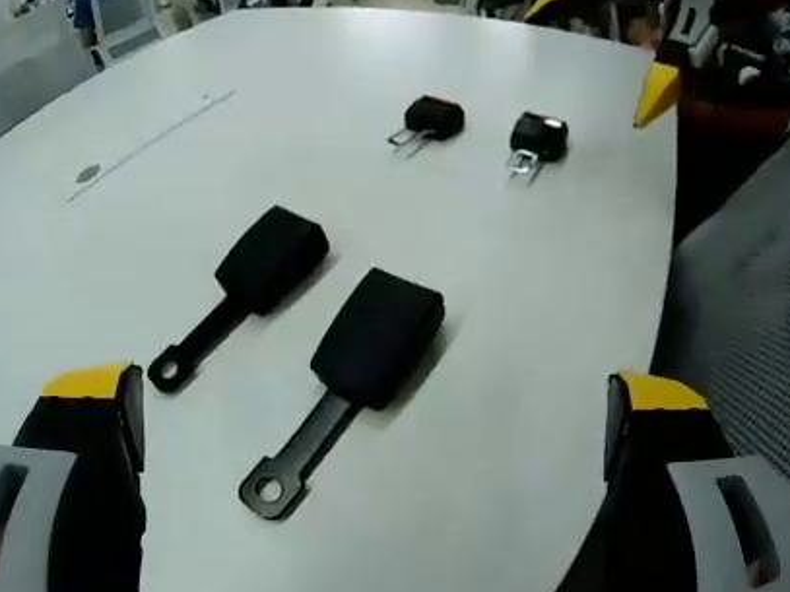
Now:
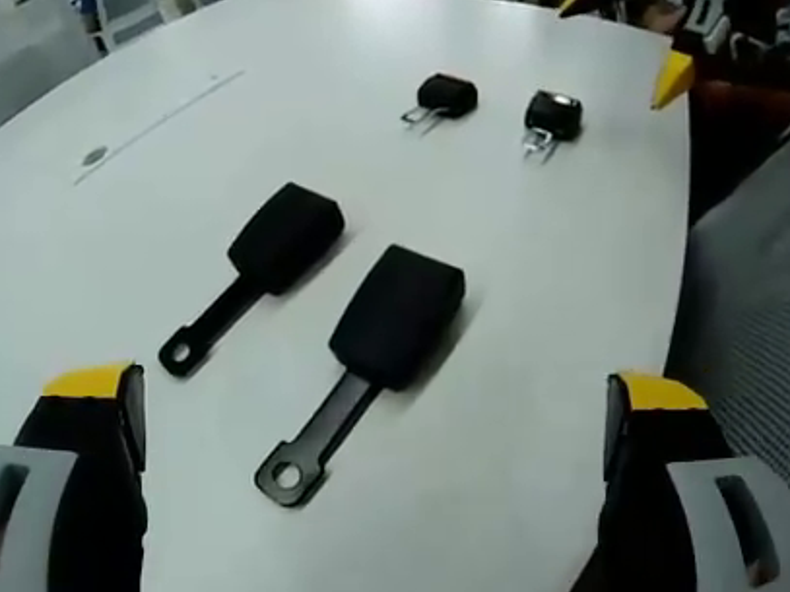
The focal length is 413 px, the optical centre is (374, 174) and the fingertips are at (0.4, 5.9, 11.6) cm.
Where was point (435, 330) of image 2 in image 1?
[415, 352]
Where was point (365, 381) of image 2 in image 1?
[346, 400]
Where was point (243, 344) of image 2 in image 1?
[229, 363]
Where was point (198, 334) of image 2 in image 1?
[186, 353]
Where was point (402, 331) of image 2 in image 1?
[382, 353]
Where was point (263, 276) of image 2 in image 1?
[248, 297]
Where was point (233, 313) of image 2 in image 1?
[220, 333]
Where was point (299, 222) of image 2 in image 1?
[285, 245]
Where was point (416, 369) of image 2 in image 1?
[395, 389]
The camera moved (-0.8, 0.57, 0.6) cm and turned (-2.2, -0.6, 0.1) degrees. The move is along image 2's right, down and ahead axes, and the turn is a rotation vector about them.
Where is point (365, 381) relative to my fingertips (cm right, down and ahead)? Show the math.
In image 1: (346, 400)
Lens distortion: too large to triangulate
Estimated depth ≈ 19.5 cm
Right of the camera ≈ -0.5 cm
Down from the camera ≈ 10.7 cm
Offset = (right, down, depth) − fingertips = (-0.5, 10.7, 19.5) − (0.4, 5.9, 11.6) = (-0.9, 4.8, 7.9) cm
Would the fingertips close on that exact spot? no
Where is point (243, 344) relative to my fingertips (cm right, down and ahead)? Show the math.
In image 1: (229, 363)
Lens distortion: too large to triangulate
Estimated depth ≈ 22.4 cm
Right of the camera ≈ -7.9 cm
Down from the camera ≈ 10.2 cm
Offset = (right, down, depth) − fingertips = (-7.9, 10.2, 22.4) − (0.4, 5.9, 11.6) = (-8.3, 4.3, 10.8) cm
Would the fingertips close on that exact spot? no
